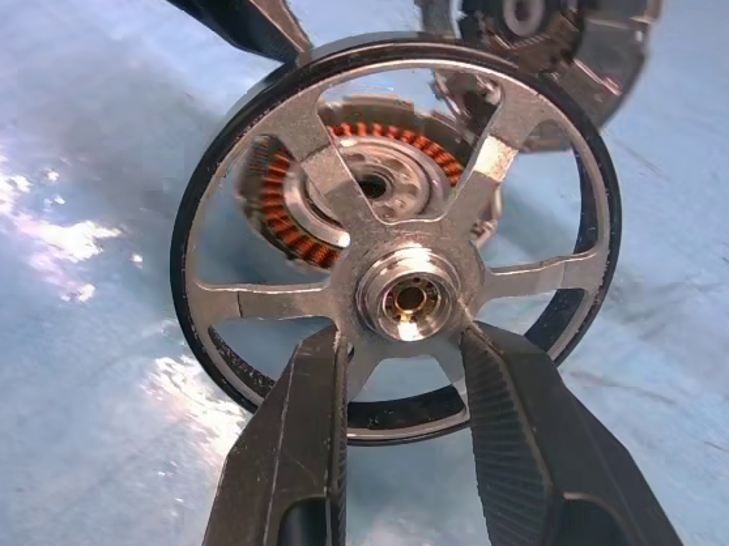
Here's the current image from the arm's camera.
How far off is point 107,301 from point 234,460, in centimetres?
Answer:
13.0 cm
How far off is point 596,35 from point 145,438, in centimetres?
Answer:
15.9 cm
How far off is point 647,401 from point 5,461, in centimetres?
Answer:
19.3 cm
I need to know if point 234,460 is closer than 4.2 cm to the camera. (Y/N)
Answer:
N
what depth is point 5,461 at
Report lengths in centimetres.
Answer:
13.8 cm
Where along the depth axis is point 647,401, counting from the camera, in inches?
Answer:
6.5 in
